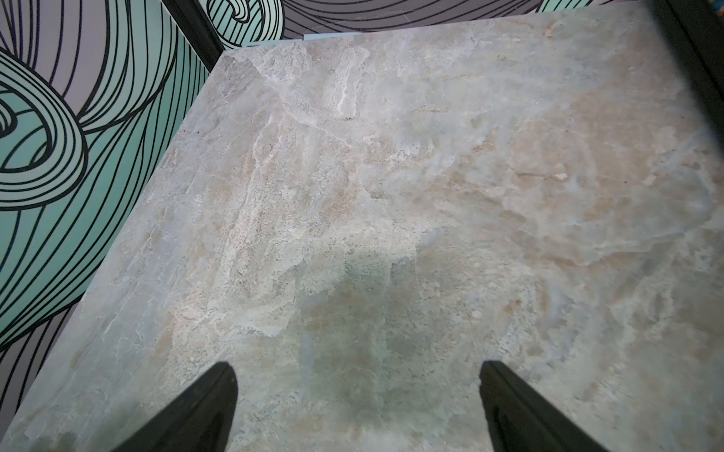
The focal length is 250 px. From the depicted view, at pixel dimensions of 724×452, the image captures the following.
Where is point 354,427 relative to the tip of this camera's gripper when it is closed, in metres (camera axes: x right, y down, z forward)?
(-0.002, 0.056, 0.049)

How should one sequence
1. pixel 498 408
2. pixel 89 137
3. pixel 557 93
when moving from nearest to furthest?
1. pixel 498 408
2. pixel 557 93
3. pixel 89 137

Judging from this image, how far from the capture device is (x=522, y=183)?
0.640 feet

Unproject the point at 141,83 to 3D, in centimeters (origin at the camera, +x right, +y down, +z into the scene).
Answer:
(-26.3, -16.6, 30.8)

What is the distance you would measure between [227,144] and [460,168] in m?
0.244

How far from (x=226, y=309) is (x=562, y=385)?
219 millimetres

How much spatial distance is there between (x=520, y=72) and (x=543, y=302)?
0.215 metres

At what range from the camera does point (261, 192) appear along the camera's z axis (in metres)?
0.238

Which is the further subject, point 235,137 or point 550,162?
point 235,137

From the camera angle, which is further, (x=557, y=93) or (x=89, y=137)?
(x=89, y=137)

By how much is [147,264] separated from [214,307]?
87 mm

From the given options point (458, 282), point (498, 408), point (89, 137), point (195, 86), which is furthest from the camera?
point (195, 86)

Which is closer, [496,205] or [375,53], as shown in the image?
[496,205]

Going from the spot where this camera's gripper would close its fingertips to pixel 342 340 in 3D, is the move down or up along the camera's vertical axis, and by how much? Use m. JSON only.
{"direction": "down", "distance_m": 0.018}

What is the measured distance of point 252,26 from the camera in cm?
37.1

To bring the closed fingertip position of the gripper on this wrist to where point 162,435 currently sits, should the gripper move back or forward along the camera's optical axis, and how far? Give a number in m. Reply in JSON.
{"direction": "back", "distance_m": 0.033}

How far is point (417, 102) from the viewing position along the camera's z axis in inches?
10.06

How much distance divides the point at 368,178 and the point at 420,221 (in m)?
0.059

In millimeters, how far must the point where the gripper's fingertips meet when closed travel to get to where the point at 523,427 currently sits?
52

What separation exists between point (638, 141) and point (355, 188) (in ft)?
0.724

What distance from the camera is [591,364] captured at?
0.139 metres

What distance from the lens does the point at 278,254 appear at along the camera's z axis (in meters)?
0.204

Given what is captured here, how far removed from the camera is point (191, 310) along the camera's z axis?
19.6 cm

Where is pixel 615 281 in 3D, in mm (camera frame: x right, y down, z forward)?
(158, 30, 155)

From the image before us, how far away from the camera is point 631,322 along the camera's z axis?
144 millimetres

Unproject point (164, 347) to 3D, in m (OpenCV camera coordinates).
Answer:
(-0.143, 0.082, 0.187)

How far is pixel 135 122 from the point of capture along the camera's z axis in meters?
0.303
